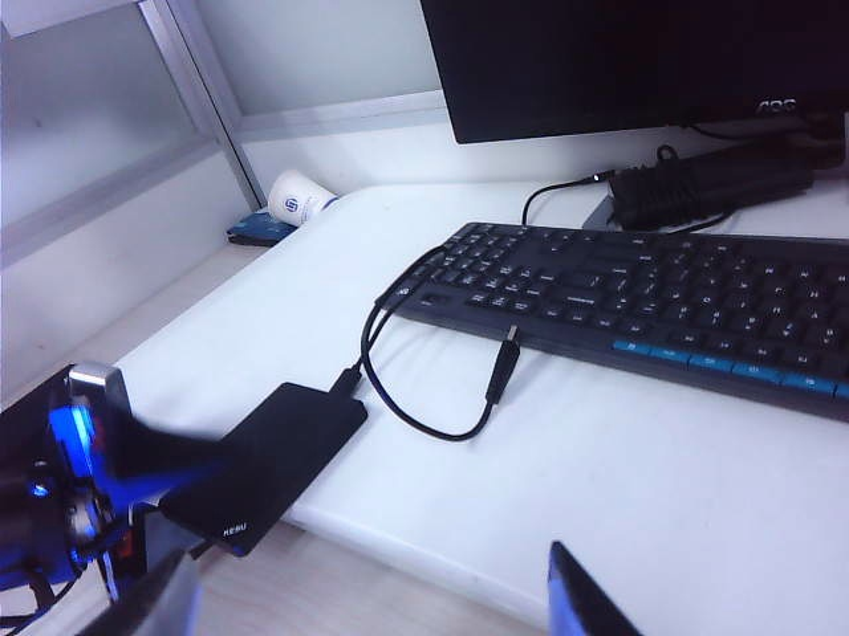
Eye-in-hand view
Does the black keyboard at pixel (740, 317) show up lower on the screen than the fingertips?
no
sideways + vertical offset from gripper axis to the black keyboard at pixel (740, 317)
18.2 centimetres to the right, 10.1 centimetres down
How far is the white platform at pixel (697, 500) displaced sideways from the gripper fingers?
13.1 centimetres to the right
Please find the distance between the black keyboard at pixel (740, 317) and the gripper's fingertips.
31.6 centimetres
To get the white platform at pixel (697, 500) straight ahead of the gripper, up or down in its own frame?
down
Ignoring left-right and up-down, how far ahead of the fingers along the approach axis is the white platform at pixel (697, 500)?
13.9 centimetres
